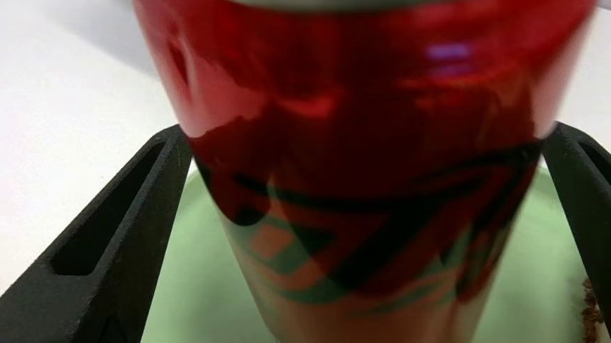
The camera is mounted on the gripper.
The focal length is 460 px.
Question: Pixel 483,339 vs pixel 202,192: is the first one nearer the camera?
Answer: Yep

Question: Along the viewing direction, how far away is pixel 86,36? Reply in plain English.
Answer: 33.0 centimetres from the camera.

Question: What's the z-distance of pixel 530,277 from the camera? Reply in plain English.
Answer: Maybe 16.9 centimetres.

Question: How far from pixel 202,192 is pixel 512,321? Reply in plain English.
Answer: 13.9 centimetres

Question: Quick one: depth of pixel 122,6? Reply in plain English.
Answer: About 35.4 centimetres.

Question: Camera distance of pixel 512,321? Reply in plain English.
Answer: The depth is 16.1 centimetres.

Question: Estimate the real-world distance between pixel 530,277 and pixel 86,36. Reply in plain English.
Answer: Estimated: 32.1 centimetres.

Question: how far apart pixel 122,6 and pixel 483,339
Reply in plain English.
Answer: About 33.9 centimetres.

